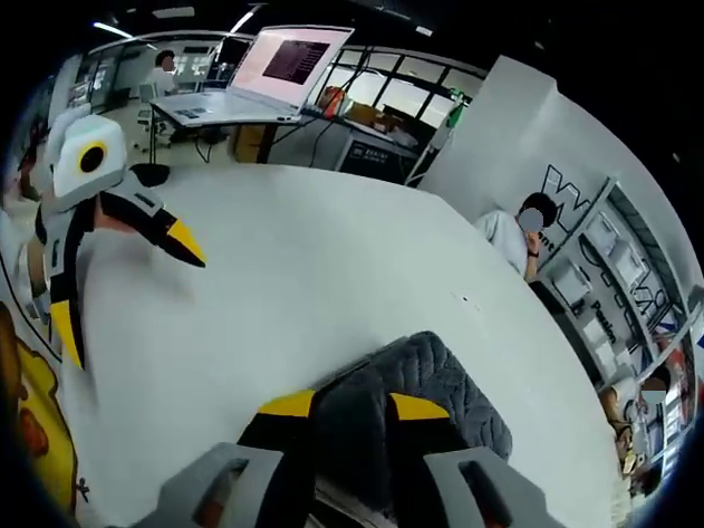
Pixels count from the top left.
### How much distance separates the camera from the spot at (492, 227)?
About 1198 mm from the camera.

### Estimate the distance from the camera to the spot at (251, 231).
I'd estimate 310 mm.

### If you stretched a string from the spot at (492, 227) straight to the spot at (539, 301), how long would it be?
approx 617 mm

